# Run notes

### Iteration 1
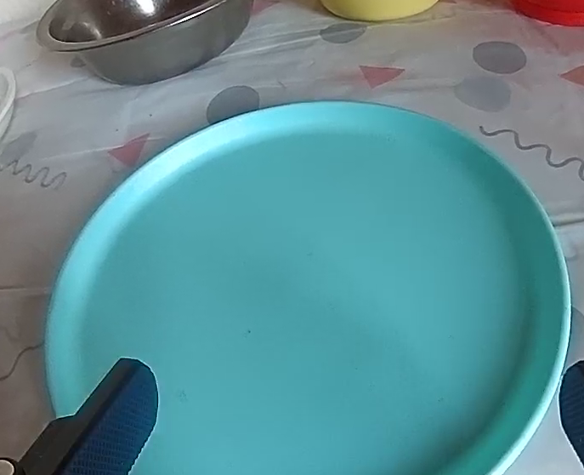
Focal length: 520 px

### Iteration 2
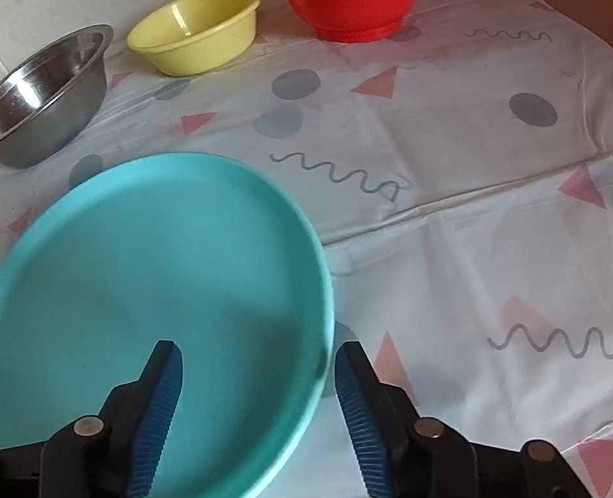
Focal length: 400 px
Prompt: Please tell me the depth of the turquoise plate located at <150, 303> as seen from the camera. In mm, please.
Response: 173

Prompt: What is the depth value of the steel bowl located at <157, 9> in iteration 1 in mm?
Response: 384

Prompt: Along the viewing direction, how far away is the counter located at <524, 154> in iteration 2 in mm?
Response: 183

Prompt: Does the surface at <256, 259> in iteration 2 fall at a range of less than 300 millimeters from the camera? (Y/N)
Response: Y

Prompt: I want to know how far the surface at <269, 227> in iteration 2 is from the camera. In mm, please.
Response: 181

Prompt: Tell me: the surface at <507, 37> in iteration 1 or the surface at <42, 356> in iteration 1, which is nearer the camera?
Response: surface at <42, 356> in iteration 1

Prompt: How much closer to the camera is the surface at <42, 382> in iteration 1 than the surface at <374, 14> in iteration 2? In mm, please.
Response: 35

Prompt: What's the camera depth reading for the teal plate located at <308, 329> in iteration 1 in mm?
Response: 190

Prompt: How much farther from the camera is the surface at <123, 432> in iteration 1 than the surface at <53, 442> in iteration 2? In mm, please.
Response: 36

